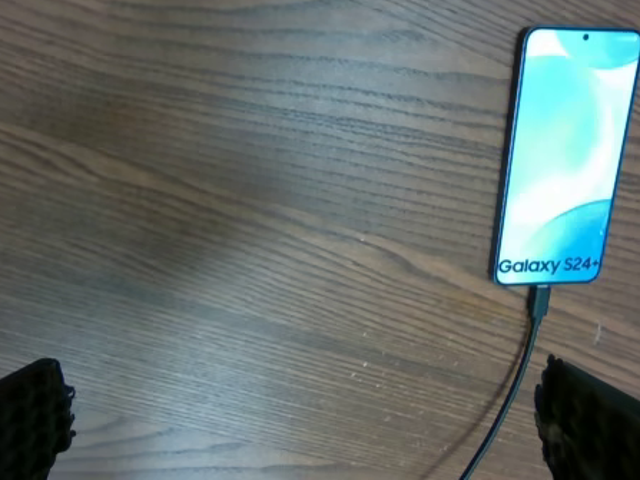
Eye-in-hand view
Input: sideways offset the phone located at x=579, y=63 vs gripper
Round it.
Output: 17 centimeters to the right.
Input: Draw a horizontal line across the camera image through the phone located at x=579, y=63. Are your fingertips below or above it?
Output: Below.
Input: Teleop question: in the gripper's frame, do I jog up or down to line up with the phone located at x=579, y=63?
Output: Up.
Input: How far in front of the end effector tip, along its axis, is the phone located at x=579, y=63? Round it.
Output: 21 centimeters.
